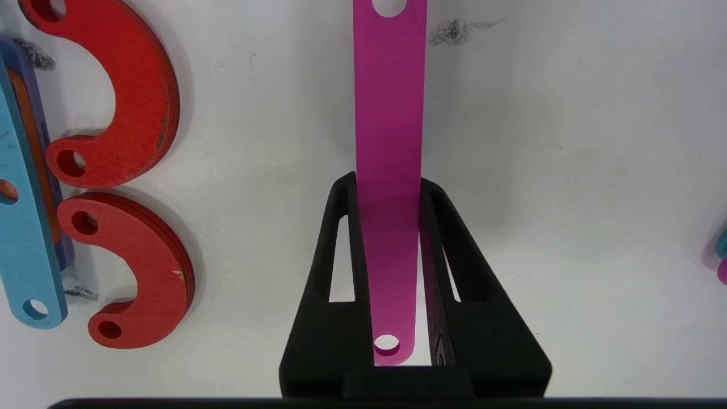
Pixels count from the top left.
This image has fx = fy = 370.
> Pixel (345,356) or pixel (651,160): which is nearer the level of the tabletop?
pixel (651,160)
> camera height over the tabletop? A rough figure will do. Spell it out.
thirteen centimetres
